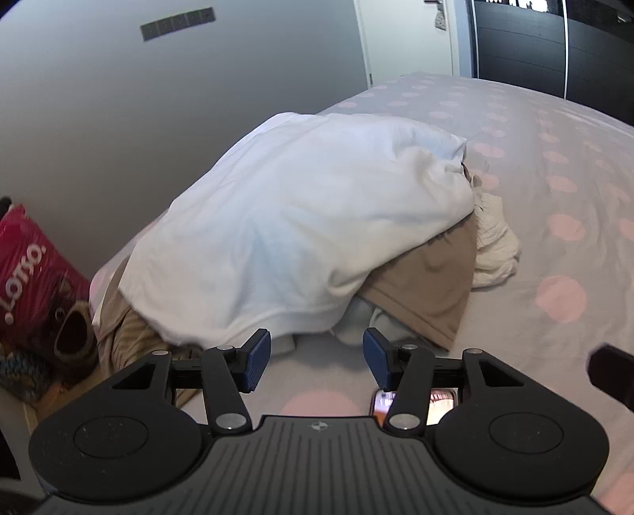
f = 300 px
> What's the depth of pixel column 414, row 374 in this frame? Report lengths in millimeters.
82
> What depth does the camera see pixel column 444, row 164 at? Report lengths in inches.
9.9
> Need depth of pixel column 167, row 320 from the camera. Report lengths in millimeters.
220
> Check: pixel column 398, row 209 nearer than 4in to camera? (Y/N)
N
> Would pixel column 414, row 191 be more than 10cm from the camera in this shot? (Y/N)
Y
